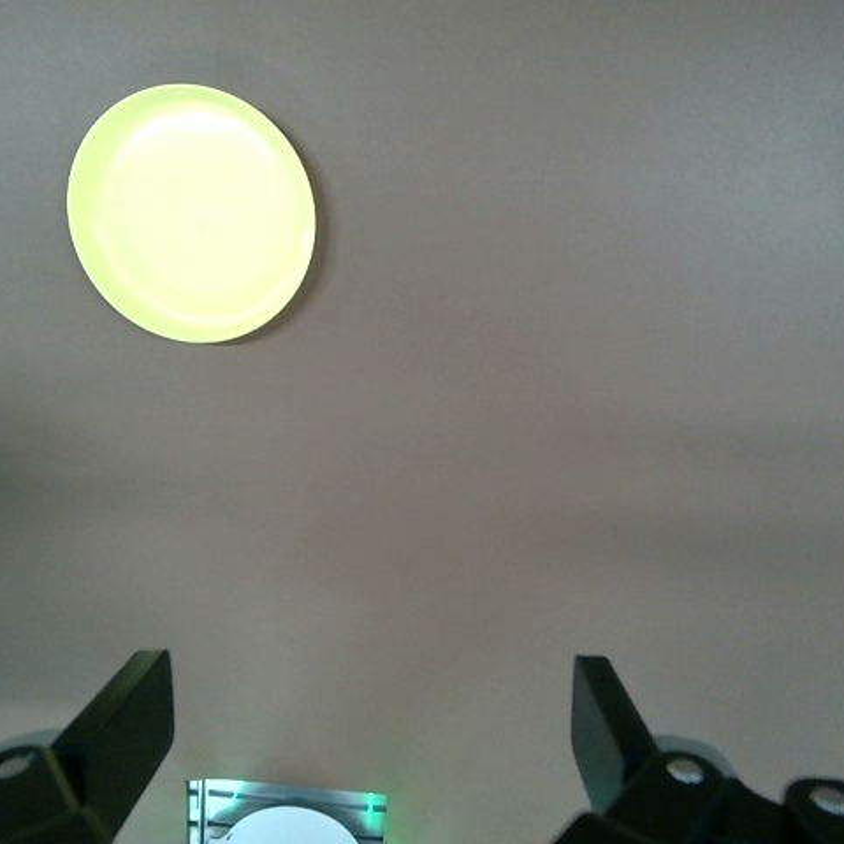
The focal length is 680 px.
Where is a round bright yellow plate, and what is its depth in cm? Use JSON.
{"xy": [192, 203], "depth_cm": 51.1}
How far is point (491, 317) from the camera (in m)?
0.534
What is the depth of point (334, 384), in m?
0.550
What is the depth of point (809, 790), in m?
0.099
